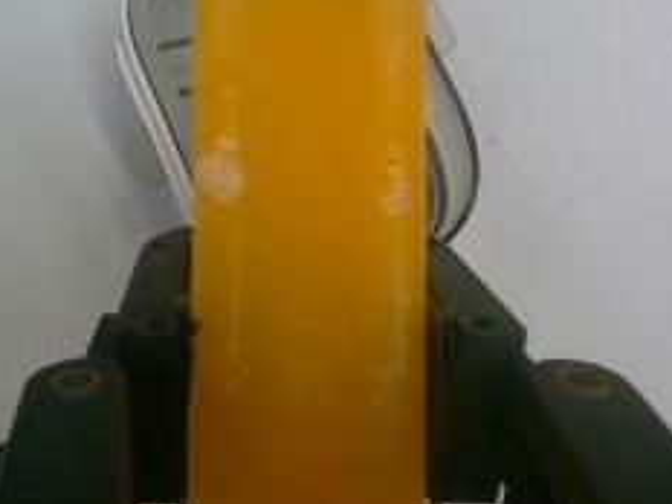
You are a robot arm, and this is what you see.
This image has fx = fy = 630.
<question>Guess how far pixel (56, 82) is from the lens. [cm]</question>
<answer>22.1cm</answer>
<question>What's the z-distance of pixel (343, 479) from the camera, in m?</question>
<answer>0.082m</answer>
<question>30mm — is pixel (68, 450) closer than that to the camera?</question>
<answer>no</answer>
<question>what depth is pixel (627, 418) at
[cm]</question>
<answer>6.9cm</answer>
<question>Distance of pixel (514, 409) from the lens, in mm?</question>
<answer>77mm</answer>
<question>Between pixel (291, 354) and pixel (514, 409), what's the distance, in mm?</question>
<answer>27mm</answer>
